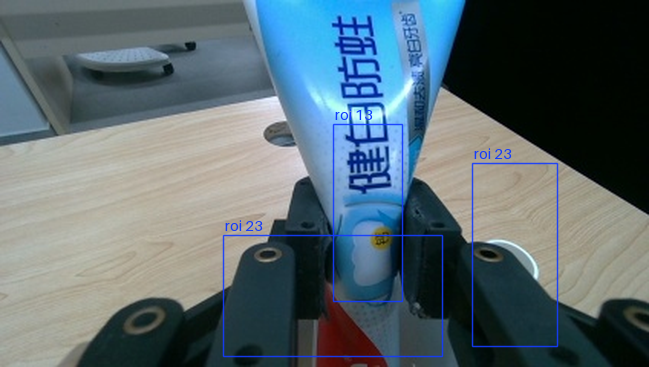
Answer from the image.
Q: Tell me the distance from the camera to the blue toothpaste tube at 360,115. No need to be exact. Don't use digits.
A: Three inches
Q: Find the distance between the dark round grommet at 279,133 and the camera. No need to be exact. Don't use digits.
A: Fourteen inches
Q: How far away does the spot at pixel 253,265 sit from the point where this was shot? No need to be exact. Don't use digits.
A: Three inches
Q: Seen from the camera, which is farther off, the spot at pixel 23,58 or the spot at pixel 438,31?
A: The spot at pixel 23,58
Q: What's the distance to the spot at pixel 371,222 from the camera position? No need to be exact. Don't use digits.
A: Three inches
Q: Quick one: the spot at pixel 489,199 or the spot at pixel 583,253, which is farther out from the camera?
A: The spot at pixel 489,199
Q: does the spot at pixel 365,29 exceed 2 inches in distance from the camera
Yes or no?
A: Yes
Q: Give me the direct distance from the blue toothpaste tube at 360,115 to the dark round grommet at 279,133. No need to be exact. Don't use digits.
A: Eleven inches
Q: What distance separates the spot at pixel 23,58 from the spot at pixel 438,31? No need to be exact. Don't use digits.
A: Fifty-nine inches
